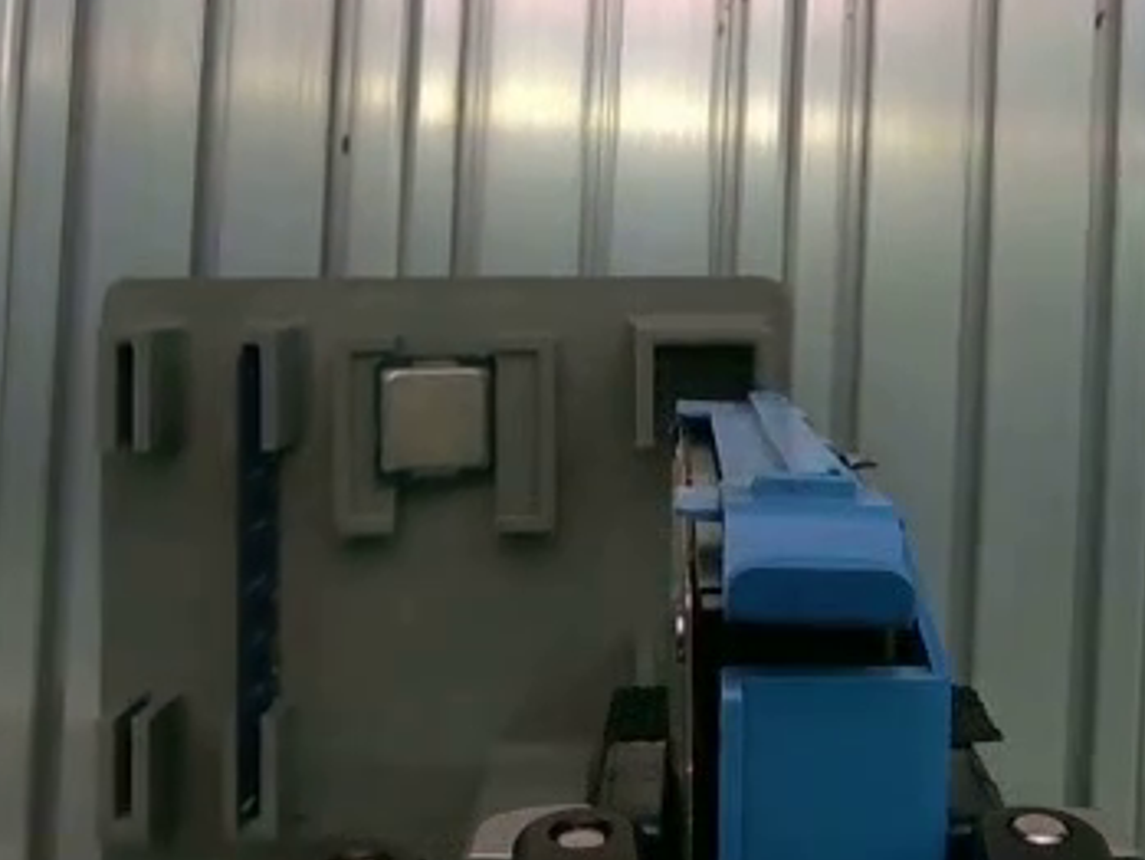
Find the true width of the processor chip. Looks like 3.1 centimetres.
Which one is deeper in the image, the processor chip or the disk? The processor chip is the more distant one.
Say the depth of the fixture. The camera is 38.2 centimetres from the fixture.
